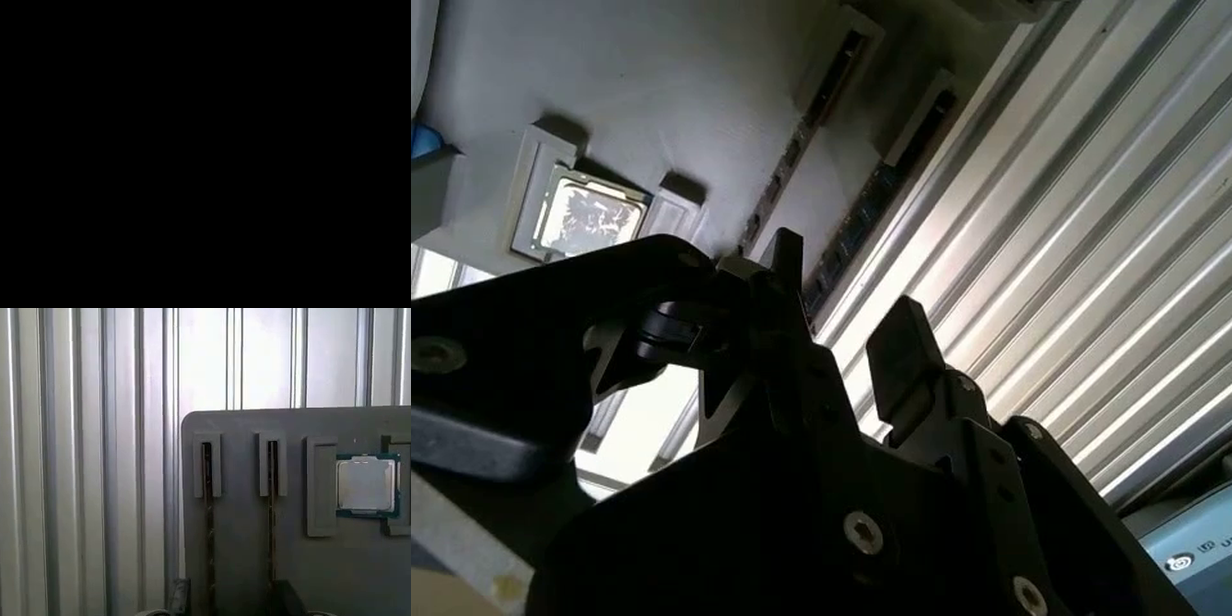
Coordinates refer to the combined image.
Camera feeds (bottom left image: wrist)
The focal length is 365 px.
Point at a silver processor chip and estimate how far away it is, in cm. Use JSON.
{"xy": [367, 486], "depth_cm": 20.7}
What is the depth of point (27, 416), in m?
0.228
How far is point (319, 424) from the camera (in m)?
0.215
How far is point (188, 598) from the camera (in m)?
0.137
